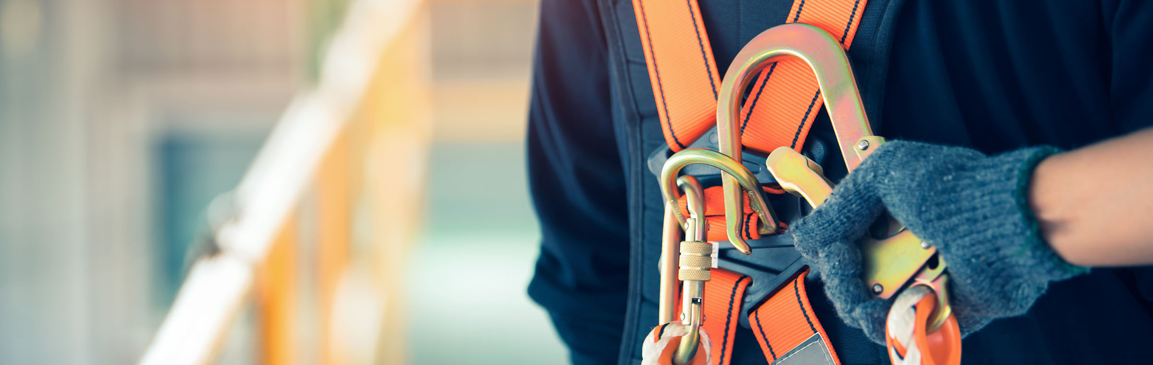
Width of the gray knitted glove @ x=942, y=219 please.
Around 11.1 cm across.

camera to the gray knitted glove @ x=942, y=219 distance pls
Approximately 55.5 cm.

